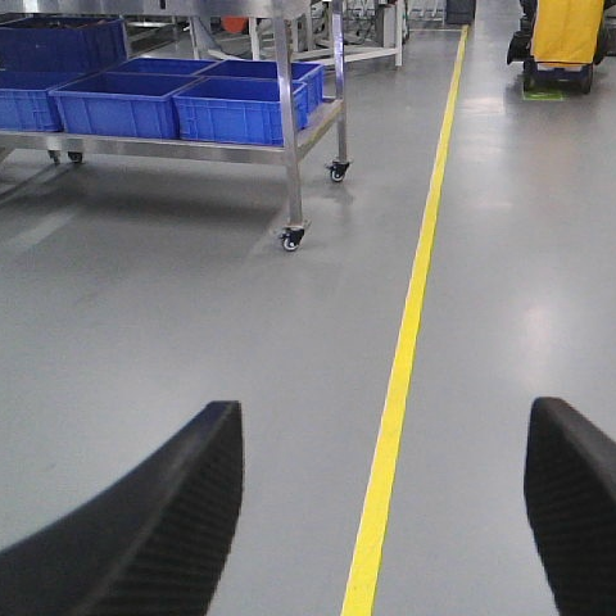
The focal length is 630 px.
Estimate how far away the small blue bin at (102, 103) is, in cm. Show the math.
Physical size: about 45.5 cm
Edge pixels: (56, 102), (172, 107)
Size in pixels = sqrt((172 - 56)^2 + (107 - 102)^2) = 116 px
Depth = focal length * physical size / size in pixels = 630 * 45.5 / 116 = 247.1 cm
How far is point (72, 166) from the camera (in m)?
3.241
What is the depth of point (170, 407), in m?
1.681
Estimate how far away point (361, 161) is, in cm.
334.5
